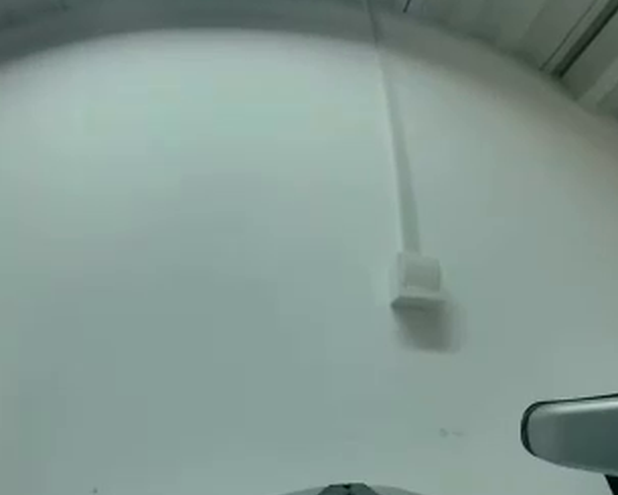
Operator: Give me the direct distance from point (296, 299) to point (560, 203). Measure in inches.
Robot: ~31.3 inches
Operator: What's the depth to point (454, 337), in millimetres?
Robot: Roughly 495 millimetres from the viewpoint.
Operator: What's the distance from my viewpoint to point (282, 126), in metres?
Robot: Approximately 0.696 metres.
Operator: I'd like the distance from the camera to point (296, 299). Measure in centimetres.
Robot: Looks like 50.1 centimetres.
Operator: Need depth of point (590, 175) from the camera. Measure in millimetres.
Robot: Looks like 839 millimetres.
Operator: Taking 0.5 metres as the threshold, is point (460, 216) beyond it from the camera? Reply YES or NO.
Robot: YES
